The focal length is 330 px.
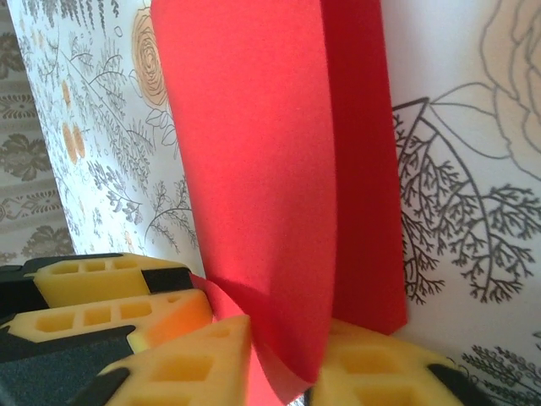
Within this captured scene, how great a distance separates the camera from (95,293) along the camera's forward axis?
0.137m

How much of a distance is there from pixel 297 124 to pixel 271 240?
3.1 centimetres

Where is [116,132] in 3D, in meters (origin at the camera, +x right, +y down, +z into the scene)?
(-0.094, -0.042, 0.197)

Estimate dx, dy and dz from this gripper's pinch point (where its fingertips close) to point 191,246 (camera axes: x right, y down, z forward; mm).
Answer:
(-40, -15, 64)

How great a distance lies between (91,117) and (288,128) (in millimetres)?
206

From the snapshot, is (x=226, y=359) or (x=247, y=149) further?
(x=247, y=149)

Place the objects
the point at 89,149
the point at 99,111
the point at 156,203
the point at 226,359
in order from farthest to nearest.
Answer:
the point at 89,149 > the point at 99,111 > the point at 156,203 > the point at 226,359

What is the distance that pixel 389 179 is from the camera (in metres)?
0.069

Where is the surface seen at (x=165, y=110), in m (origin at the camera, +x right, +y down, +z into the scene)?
(-0.047, -0.040, 0.142)

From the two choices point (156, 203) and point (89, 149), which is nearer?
point (156, 203)

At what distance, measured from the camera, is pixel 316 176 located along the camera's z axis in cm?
7.1

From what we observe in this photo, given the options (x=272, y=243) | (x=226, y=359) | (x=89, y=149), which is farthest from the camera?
(x=89, y=149)

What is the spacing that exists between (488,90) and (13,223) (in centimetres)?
60.5

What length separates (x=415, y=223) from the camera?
6.9cm

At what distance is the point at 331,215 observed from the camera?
0.069 metres

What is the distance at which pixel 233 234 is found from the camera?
106 mm

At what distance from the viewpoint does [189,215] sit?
0.150 m

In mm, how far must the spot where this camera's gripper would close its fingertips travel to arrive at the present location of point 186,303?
42

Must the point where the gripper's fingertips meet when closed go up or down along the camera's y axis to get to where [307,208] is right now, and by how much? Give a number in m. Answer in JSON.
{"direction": "up", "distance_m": 0.034}

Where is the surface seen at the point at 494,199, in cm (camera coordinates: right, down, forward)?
(3.9, -0.1, 5.7)

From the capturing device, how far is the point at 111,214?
0.257 meters

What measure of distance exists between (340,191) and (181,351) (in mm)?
47

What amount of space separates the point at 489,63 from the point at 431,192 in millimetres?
24

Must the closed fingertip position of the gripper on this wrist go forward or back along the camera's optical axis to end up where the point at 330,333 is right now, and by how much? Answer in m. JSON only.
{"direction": "back", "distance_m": 0.017}

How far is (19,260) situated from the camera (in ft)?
1.640
